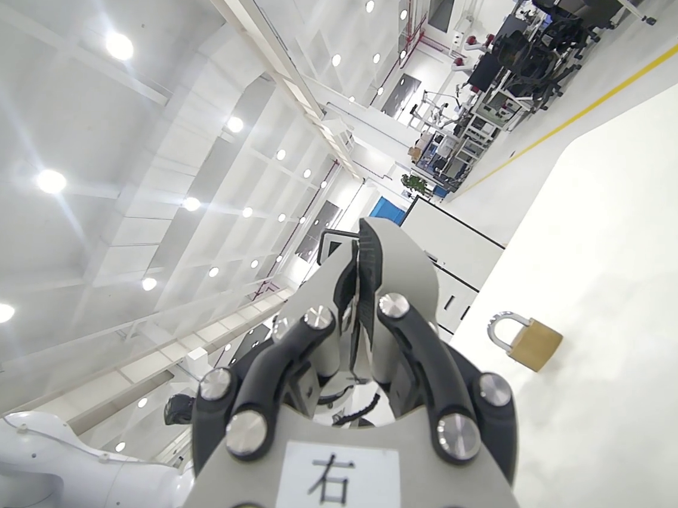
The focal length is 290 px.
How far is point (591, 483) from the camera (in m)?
0.178
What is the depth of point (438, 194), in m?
6.655
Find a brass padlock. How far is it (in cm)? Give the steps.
Pixel: (527, 340)
Endpoints: (510, 357), (532, 318)
Size in pixels = sqrt((532 - 510)^2 + (357 - 318)^2) = 45 px
Actual size ≈ 4.7 cm
Distance = focal length * actual size / size in pixels = 290 * 4.7 / 45 = 30.3 cm
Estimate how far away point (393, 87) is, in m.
7.091
